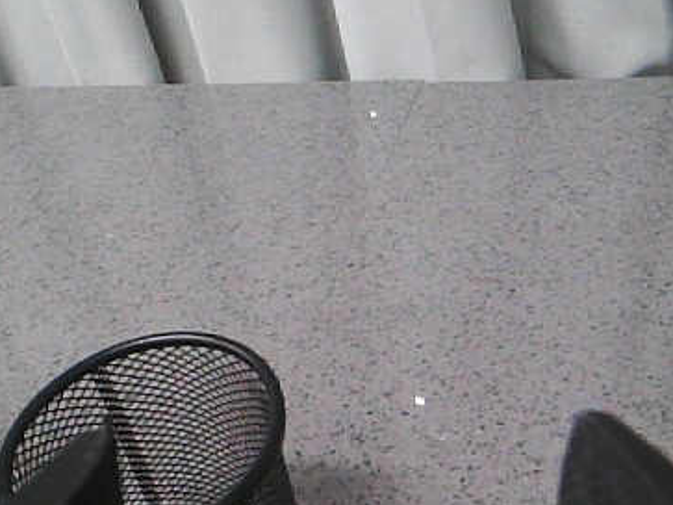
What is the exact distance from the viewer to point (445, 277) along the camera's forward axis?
0.472 m

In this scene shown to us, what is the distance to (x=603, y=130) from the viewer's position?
1.826ft

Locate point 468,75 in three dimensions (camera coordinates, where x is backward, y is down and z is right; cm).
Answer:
(-64.4, -12.6, 9.4)

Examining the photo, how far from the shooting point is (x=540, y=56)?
64.5cm

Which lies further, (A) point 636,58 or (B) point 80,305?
(A) point 636,58

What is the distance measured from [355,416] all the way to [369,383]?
21 millimetres

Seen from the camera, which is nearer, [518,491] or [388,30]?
[518,491]

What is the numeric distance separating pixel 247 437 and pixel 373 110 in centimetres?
34.5

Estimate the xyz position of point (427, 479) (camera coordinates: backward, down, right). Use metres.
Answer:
(-0.370, 0.092, 0.037)

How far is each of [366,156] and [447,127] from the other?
59 millimetres

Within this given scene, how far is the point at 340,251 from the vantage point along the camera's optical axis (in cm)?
50.7

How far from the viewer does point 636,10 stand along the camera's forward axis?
1.955 feet

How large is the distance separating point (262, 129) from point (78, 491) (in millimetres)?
555

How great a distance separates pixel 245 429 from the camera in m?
0.332

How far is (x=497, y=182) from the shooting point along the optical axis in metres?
0.534

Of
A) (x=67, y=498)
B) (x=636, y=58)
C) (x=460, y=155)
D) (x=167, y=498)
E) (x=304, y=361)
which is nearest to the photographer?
(x=67, y=498)

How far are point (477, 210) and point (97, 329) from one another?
0.220m

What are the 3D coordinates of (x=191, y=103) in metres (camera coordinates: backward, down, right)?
(-0.691, -0.114, -0.110)

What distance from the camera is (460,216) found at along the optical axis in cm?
51.4

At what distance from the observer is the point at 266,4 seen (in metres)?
0.665

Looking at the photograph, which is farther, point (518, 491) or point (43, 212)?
point (43, 212)

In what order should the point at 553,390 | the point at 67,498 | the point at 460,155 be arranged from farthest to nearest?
the point at 460,155
the point at 553,390
the point at 67,498

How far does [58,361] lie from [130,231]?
115mm
